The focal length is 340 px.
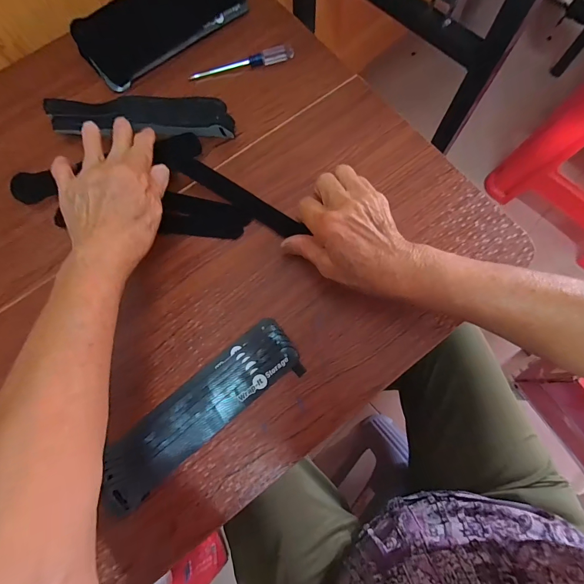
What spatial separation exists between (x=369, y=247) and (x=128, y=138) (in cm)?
25.3

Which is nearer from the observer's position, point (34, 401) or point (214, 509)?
point (34, 401)

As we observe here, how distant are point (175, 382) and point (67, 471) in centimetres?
12.8

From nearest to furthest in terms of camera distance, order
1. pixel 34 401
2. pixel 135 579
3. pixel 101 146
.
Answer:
pixel 34 401
pixel 135 579
pixel 101 146

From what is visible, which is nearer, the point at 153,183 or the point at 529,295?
the point at 529,295

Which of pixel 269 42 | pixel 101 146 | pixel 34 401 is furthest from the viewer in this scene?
pixel 269 42

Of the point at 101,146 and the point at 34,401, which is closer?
the point at 34,401

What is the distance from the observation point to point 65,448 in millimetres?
193

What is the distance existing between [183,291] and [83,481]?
0.592ft

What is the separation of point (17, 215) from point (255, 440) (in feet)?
1.15

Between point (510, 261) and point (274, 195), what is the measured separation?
0.813 ft

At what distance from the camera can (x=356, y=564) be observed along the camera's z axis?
13.09 inches

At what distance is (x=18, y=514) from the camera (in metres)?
0.17

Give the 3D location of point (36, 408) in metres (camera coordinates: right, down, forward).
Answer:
(-0.145, 0.066, 0.192)

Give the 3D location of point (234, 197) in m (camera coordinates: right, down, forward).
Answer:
(-0.061, -0.099, 0.355)

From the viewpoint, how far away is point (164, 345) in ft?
1.06

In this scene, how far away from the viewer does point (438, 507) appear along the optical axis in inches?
13.60

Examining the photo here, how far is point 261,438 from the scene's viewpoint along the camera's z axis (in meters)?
0.30

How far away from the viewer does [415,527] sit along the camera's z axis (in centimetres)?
33.3

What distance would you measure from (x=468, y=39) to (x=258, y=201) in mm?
373

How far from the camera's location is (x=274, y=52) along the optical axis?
1.325 feet

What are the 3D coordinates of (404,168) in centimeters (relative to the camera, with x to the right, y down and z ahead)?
(12.2, -13.4, 36.8)

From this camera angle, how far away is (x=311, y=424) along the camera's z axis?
299mm
